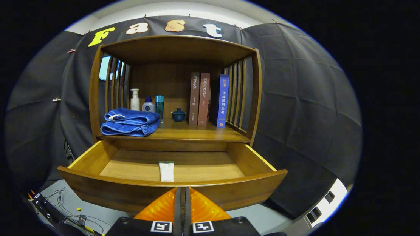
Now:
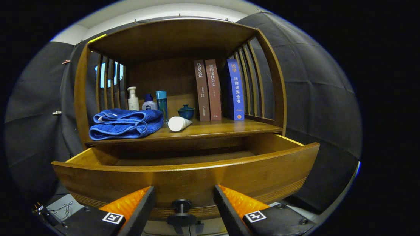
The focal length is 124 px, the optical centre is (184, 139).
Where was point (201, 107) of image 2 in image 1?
[191, 113]
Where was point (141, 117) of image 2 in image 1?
[145, 120]
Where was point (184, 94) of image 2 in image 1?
[179, 98]
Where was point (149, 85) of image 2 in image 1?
[149, 86]
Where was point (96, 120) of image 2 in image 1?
[107, 118]
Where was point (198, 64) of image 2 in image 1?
[194, 76]
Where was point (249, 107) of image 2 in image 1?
[231, 117]
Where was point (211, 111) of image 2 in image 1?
[198, 118]
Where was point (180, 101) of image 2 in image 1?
[174, 104]
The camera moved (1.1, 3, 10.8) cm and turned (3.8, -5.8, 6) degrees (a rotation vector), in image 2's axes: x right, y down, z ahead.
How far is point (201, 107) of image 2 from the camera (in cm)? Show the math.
In image 1: (191, 113)
Lens distortion: too large to triangulate
Depth by eye ≈ 41.4 cm
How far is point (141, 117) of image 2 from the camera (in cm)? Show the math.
In image 1: (145, 120)
Lens distortion: too large to triangulate
Depth by eye ≈ 28.4 cm
